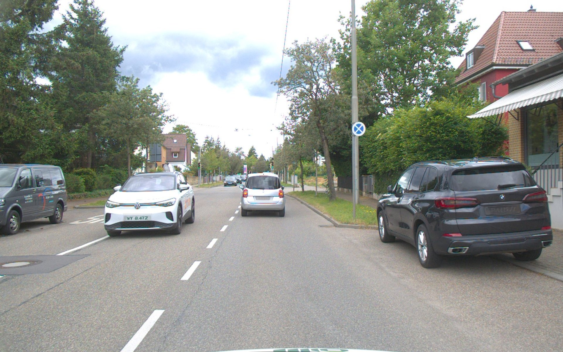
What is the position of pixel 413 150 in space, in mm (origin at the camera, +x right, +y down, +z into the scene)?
(5033, -880, 18794)

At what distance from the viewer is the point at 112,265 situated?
845cm

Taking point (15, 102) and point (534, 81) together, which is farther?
point (15, 102)

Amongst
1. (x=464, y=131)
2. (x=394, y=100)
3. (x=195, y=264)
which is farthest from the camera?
(x=394, y=100)

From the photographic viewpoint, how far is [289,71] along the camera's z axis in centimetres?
2170

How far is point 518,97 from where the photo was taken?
14.2m

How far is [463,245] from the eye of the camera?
7168 millimetres

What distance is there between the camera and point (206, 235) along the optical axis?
493 inches

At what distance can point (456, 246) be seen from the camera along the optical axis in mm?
7257

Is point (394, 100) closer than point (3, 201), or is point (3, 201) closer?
point (3, 201)

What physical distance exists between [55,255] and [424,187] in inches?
294

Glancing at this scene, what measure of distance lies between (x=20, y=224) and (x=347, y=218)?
9.64m

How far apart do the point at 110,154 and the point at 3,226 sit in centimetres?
2508

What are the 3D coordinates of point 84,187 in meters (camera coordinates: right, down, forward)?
(-12.65, 0.87, 29.76)

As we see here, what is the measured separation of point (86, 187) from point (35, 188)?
55.6ft

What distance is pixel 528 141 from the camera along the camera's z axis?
17.9 meters

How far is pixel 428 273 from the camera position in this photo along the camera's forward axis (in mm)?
7655

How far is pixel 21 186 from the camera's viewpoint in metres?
13.7

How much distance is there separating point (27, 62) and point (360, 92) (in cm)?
1597

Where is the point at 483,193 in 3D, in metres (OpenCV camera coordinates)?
(2.80, 0.27, 6.72)

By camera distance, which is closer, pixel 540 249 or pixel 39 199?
pixel 540 249

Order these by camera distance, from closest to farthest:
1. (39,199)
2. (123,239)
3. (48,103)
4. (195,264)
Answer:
(195,264) < (123,239) < (39,199) < (48,103)

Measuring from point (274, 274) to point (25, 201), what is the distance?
9.81 metres
